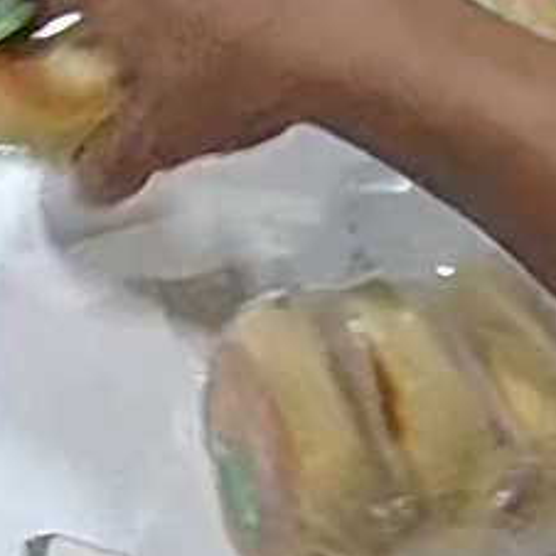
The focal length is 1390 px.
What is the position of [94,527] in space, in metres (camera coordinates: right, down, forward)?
(-0.065, 0.088, 0.485)

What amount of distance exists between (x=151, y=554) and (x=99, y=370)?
0.239 ft

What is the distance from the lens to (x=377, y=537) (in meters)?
0.486

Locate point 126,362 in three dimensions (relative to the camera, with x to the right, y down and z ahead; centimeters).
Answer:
(-5.6, 3.1, 51.2)

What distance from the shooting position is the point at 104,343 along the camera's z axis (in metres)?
0.515

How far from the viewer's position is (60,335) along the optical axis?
51.8cm

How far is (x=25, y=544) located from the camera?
0.480m

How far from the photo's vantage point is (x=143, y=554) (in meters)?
0.481

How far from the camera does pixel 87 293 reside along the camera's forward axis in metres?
0.524

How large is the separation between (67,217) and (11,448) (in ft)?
0.312

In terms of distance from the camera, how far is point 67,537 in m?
0.483

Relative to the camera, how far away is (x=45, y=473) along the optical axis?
0.494 metres

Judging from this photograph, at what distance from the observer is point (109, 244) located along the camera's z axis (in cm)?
53.2

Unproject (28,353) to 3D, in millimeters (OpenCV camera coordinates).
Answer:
(-93, 28, 515)
